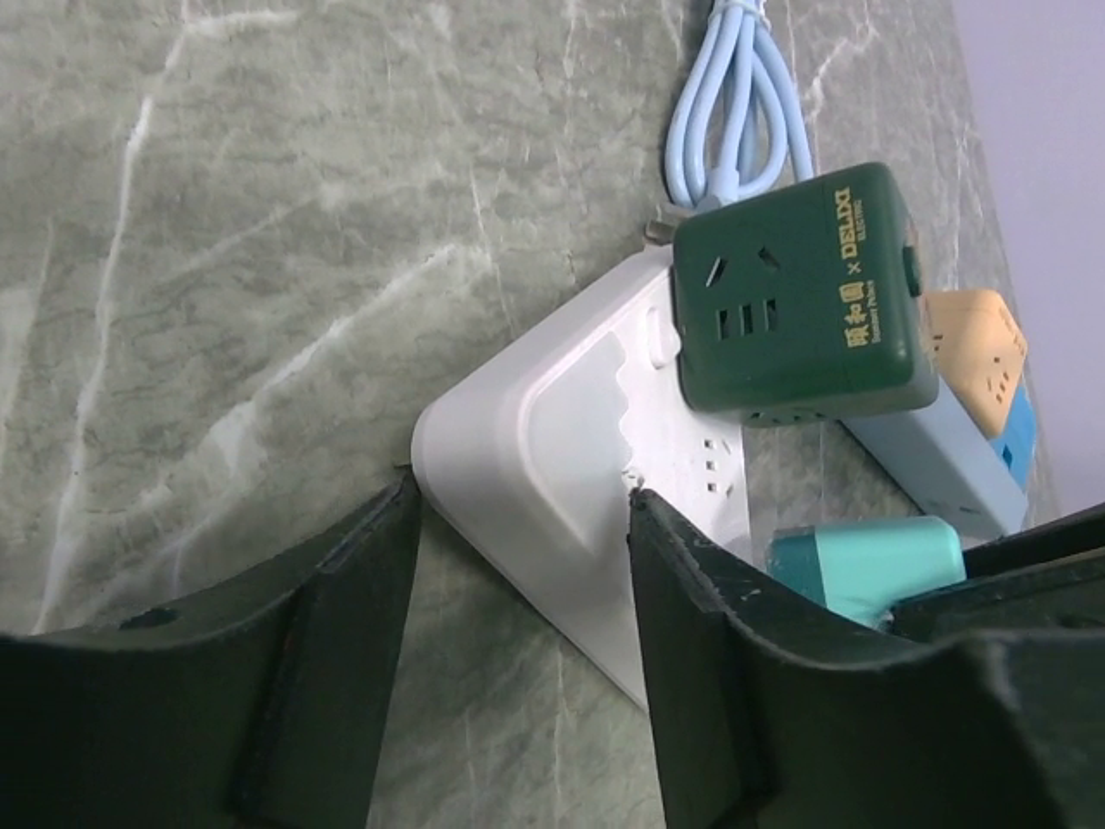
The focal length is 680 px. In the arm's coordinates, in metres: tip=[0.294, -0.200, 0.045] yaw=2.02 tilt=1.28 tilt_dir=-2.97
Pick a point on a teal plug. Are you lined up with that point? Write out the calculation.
Teal plug: at (853, 569)
Spot straight below the gripper: (523, 499)
Error right in the picture ≈ 0.073 m
Error up in the picture ≈ -0.013 m
Picture right, in the arm's axes = (cos(yaw), sin(yaw)) = (cos(2.02), sin(2.02)) = (-0.434, 0.901)
Picture up, in the arm's axes = (-sin(yaw), cos(yaw)) = (-0.901, -0.434)
Move = error right * picture right + error up * picture up = 0.073 * (-0.434, 0.901) + (-0.013) * (-0.901, -0.434) = (-0.020, 0.071) m
Goal = tip + move = (0.294, -0.200) + (-0.020, 0.071) = (0.274, -0.129) m
Distance to move = sqrt((-0.020)^2 + 0.071^2) = 0.074 m
Lined up (within 0.02 m)? 0.074 >= 0.02, so no
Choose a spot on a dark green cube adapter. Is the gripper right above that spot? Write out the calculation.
Dark green cube adapter: at (796, 280)
Spot straight below the gripper: (523, 499)
Error right in the picture ≈ 0.052 m
Error up in the picture ≈ 0.057 m
Picture right, in the arm's axes = (cos(yaw), sin(yaw)) = (cos(2.02), sin(2.02)) = (-0.434, 0.901)
Picture up, in the arm's axes = (-sin(yaw), cos(yaw)) = (-0.901, -0.434)
Move = error right * picture right + error up * picture up = 0.052 * (-0.434, 0.901) + 0.057 * (-0.901, -0.434) = (-0.074, 0.022) m
Goal = tip + move = (0.294, -0.200) + (-0.074, 0.022) = (0.220, -0.178) m
Distance to move = sqrt((-0.074)^2 + 0.022^2) = 0.077 m
Lined up (within 0.02 m)? 0.077 >= 0.02, so no
